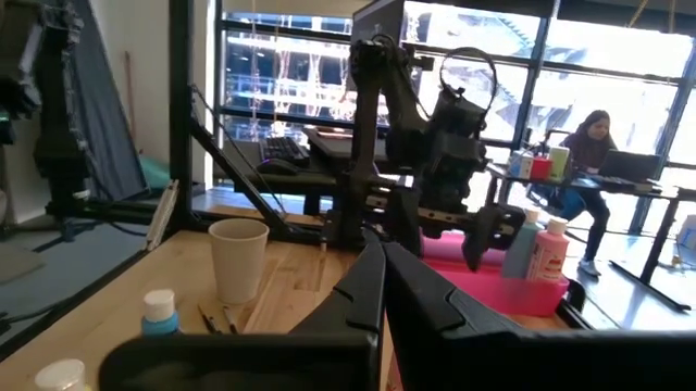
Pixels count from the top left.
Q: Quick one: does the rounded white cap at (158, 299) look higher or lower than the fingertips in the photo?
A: lower
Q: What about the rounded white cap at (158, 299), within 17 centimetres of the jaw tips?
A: no
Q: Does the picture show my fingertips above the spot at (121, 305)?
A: yes
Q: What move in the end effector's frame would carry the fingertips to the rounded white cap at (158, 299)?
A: left: 20.1 centimetres, down: 15.8 centimetres, forward: 18.7 centimetres
